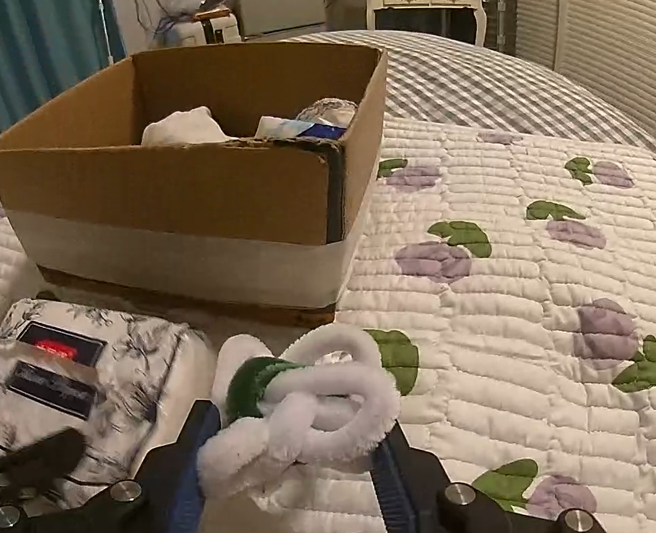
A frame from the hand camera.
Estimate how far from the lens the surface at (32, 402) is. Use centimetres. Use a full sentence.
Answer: In this image, the depth of the surface at (32, 402) is roughly 13.2 centimetres.
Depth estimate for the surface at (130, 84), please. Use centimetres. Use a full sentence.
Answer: The surface at (130, 84) is at a depth of 31.2 centimetres.
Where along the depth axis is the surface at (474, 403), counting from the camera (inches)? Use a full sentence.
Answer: From the lens, the surface at (474, 403) is about 7.1 inches away.
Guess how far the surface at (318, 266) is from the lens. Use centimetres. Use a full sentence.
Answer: The range from the camera to the surface at (318, 266) is 19.3 centimetres.
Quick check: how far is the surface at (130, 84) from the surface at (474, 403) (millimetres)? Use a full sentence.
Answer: The direct distance between the surface at (130, 84) and the surface at (474, 403) works out to 354 millimetres.
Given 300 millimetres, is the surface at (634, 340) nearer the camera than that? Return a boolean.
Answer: true
